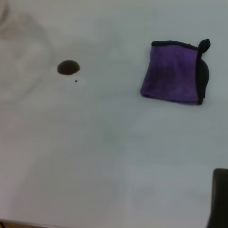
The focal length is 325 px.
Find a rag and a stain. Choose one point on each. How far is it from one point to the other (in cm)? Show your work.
Rag: pixel (173, 72), depth ≈ 58.0 cm
Stain: pixel (68, 67), depth ≈ 59.6 cm
Offset in the image plane ≈ 19.1 cm
Depth offset = 59.6 - 58.0 = 1.6 cm
Distance = √(offset in the image plane² + depth offset²) = √(19.1² + 1.6²) = 19.2 cm
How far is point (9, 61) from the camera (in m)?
0.604
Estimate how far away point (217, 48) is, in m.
0.616
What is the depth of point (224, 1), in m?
0.682
